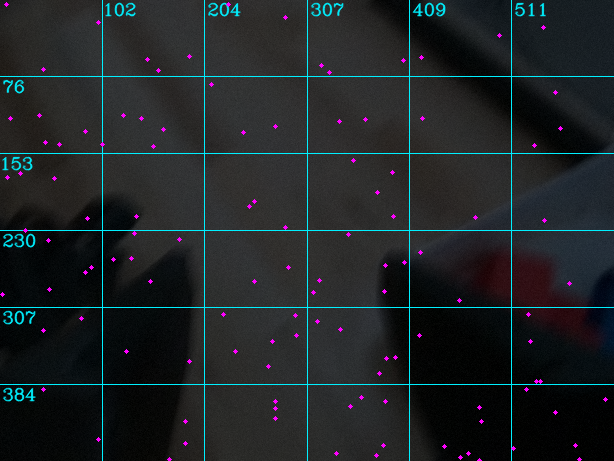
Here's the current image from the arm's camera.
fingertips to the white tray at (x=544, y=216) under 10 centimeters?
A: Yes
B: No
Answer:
B
